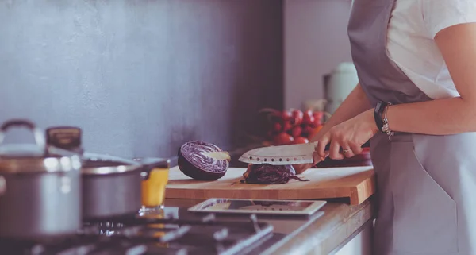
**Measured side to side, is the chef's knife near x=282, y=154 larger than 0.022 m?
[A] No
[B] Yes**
[B]

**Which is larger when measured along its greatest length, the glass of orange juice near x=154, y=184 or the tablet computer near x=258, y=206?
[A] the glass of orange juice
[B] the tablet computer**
[B]

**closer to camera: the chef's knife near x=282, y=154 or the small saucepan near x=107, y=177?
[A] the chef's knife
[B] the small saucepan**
[B]

